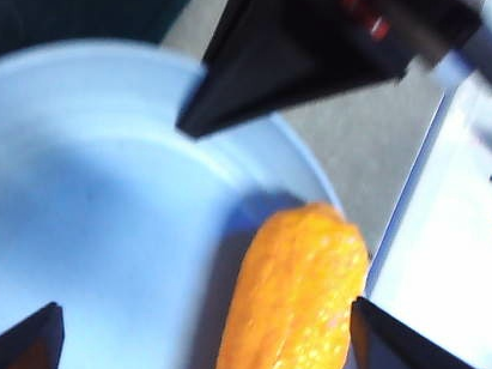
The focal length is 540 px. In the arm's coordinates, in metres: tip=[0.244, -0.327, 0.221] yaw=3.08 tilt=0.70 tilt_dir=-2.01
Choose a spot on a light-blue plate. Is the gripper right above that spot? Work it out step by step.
Light-blue plate: pixel (41, 182)
Going straight down, the gripper lands at: (135, 328)
Offset right in the image: about -0.041 m
Offset up in the image: about 0.057 m
Image right, in the arm's axes = (cos(yaw), sin(yaw)) = (cos(3.08), sin(3.08)) = (-0.998, 0.062)
Image up, in the arm's axes = (-sin(yaw), cos(yaw)) = (-0.062, -0.998)
Move = offset right * image right + offset up * image up = -0.041 * (-0.998, 0.062) + 0.057 * (-0.062, -0.998) = (0.037, -0.059) m
Target = tip + move = (0.244, -0.327) + (0.037, -0.059) = (0.281, -0.386) m
Length of the move = sqrt(0.037^2 + (-0.059)^2) = 0.070 m
Lined up (within 0.02 m)? 0.070 >= 0.02, so no
